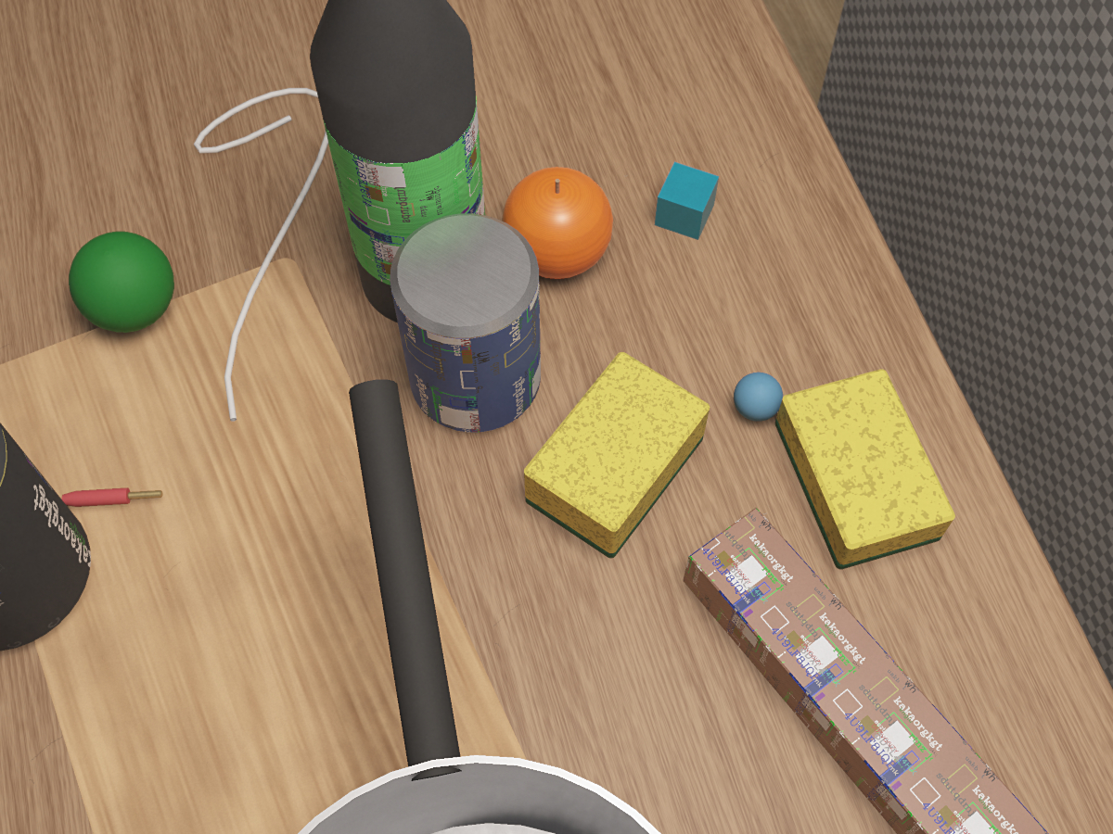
(1) How far back from the lens is the ball at 758,397 (centimetres)? Round it. Answer in a sentence.
Solution: The ball at 758,397 lies at roughly 73 centimeters from the camera.
(2) How far back from the lens is the cube at 685,200 (centimetres)? Round it. Answer in a sentence.
Solution: The cube at 685,200 lies at roughly 78 centimeters from the camera.
(3) How far back from the lens is the can at 468,321 (centimetres)? Round it. Answer in a sentence.
Solution: The can at 468,321 lies at roughly 65 centimeters from the camera.
(4) How far back from the lens is the sponge at 615,454 (centimetres)? Round it. Answer in a sentence.
Solution: The sponge at 615,454 lies at roughly 69 centimeters from the camera.
(5) How far back from the lens is point 911,523 (centimetres)? Round it. Answer in a sentence.
Solution: Point 911,523 lies at roughly 69 centimeters from the camera.
(6) How far back from the lens is point 491,209 (centimetres)? Round it. Answer in a sentence.
Solution: Point 491,209 lies at roughly 82 centimeters from the camera.
(7) Which is the more distant of point 320,40 and point 953,249? Answer in a sentence.
Solution: Ranking point 320,40 and point 953,249 by depth, the farther comes out as point 953,249.
(8) Measure point 491,209 to the sponge at 615,454, straight line. (Unit: centimetres) Round it. Answer in a sentence.
Solution: Measured in 3D, the distance from point 491,209 to the sponge at 615,454 is 20 centimeters.
